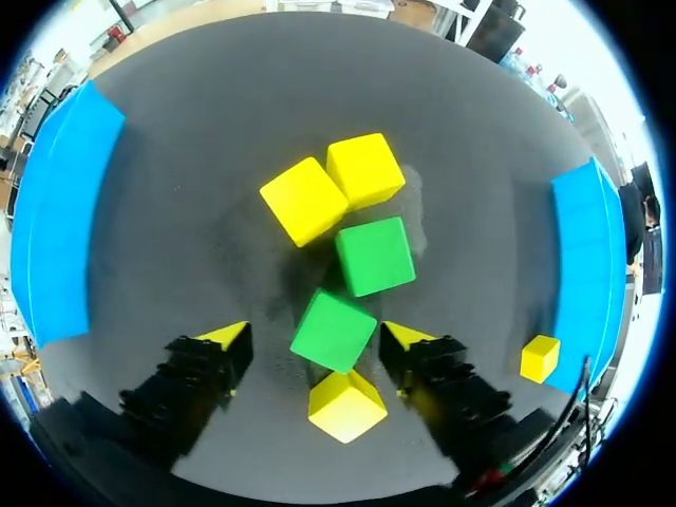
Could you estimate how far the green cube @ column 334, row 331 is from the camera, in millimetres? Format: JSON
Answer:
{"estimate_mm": 84}
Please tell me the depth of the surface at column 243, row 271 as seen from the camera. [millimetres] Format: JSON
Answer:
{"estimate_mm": 116}
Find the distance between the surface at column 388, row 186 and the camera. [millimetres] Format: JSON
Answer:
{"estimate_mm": 94}
